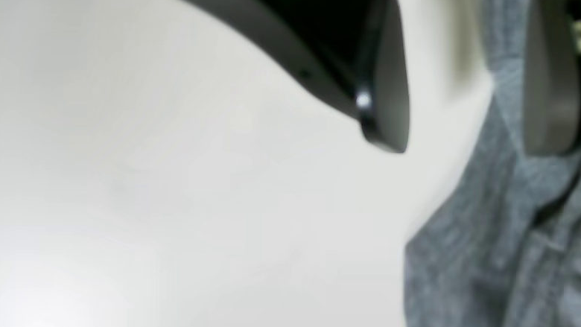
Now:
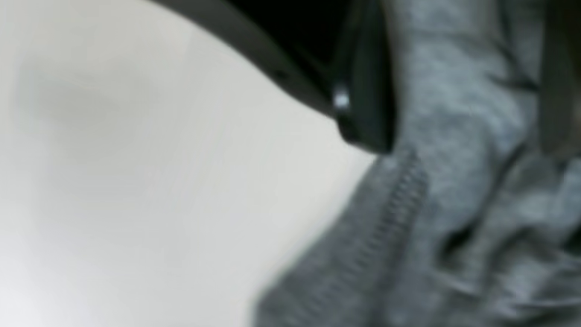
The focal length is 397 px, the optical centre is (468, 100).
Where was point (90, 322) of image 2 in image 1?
[213, 222]
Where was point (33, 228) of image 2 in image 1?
[176, 157]
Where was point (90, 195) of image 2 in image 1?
[217, 137]
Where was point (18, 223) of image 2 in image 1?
[165, 153]
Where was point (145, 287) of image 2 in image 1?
[252, 201]
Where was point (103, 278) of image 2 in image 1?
[224, 192]
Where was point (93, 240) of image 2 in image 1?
[218, 167]
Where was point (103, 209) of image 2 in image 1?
[226, 147]
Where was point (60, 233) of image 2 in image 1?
[196, 161]
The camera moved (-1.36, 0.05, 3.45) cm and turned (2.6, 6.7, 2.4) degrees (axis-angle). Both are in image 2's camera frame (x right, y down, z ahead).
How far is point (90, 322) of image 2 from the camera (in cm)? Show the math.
In image 1: (213, 222)
Lens distortion: small
Corrected for the turn = (213, 222) rotated by (-2.6, -6.7, -2.4) degrees = (143, 267)
Shift in y = 267 − 322 = -55 px
Pixels from centre = 267 − 100 = 167 px
Depth = (focal length × move down − pixels from centre × move ahead) / shift = (397 × 0.05 − 167 × 3.45) / (-55) = (19.85 − 576.15) / (-55) = -556.3 / (-55) = 10.1 cm
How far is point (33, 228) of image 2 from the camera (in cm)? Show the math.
In image 1: (176, 157)
Lens distortion: too large to triangulate
Depth by eye ≈ 9.0 cm
